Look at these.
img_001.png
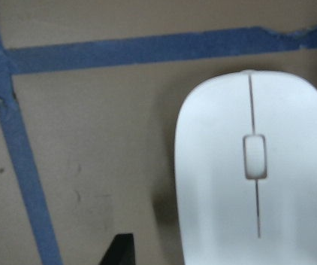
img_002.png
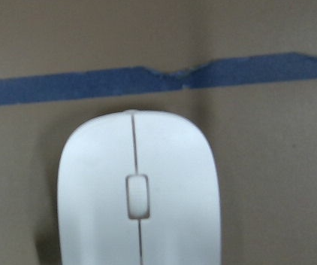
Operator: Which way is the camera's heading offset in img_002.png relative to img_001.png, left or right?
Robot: right
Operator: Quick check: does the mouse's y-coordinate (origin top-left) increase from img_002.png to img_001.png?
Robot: no
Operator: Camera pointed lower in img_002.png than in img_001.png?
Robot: no
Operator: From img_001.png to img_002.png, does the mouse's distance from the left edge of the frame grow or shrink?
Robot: shrink
